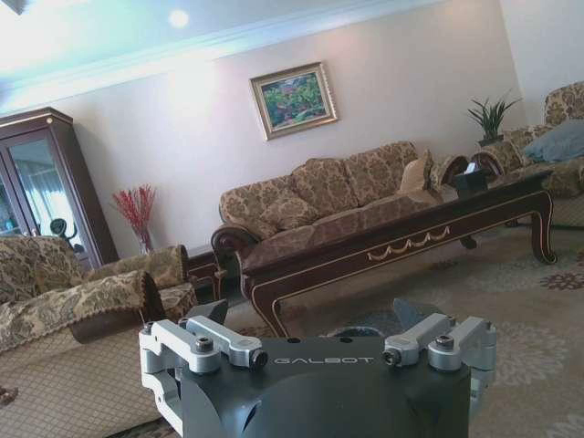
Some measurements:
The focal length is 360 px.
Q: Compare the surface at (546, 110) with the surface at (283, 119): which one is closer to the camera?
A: The surface at (546, 110) is closest.
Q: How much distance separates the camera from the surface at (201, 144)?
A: The camera is 3.65m from the surface at (201, 144).
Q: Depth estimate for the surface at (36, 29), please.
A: Estimated at 2.77m.
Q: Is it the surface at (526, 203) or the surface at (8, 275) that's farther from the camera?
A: The surface at (526, 203) is further.
